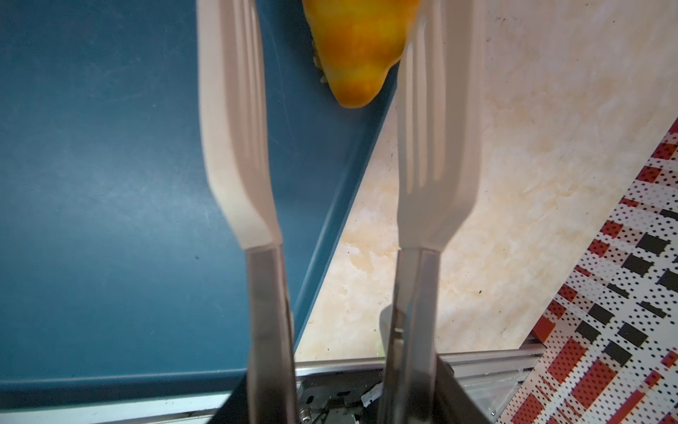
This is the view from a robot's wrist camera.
measured depth of point (326, 227):
16.8 cm
farthest of point (79, 271) and point (354, 390):
Point (354, 390)
farther object (point (497, 127) | point (567, 300)):
Point (567, 300)
point (381, 295) z-depth:
22.0 cm
point (121, 360) depth:
15.9 cm
Euclidean distance point (326, 227) to point (354, 390):
16.9 cm
true distance point (121, 360) to point (497, 127):
31.5 cm
